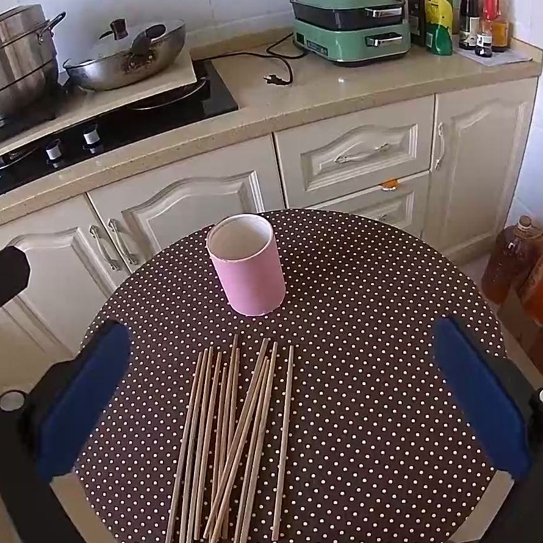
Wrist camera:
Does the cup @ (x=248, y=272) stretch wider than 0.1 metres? No.
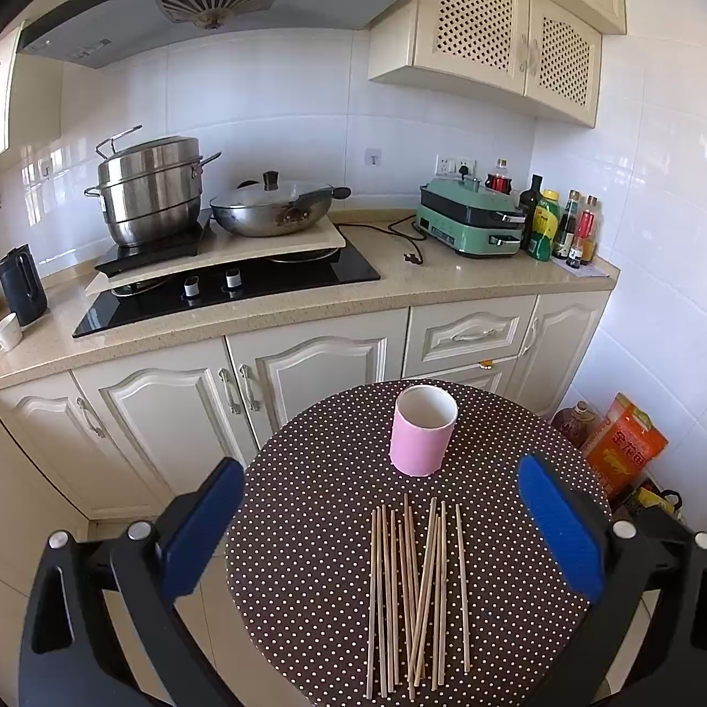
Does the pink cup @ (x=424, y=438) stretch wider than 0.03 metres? Yes.
